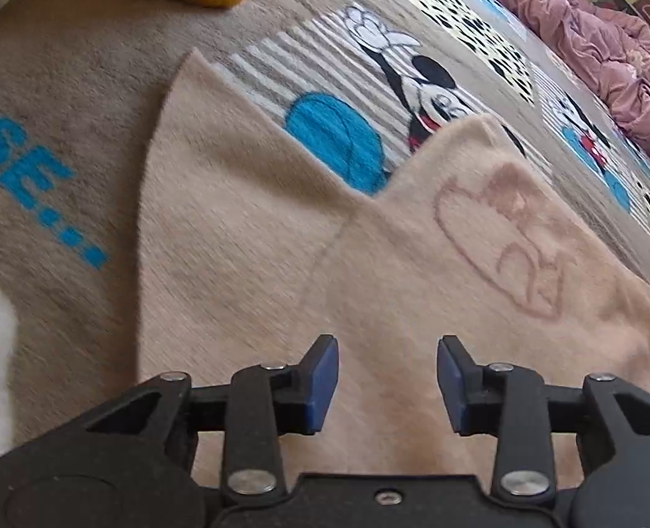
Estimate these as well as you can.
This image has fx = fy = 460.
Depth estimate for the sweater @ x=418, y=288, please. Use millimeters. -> 243 millimeters.
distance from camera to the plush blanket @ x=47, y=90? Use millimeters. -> 182 millimeters.
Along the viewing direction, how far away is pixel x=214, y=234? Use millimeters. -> 197 millimeters.
